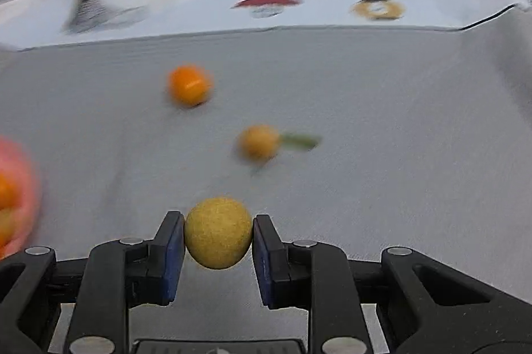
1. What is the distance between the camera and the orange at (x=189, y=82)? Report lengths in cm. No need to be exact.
39
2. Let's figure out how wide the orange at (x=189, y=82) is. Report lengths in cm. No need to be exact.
4
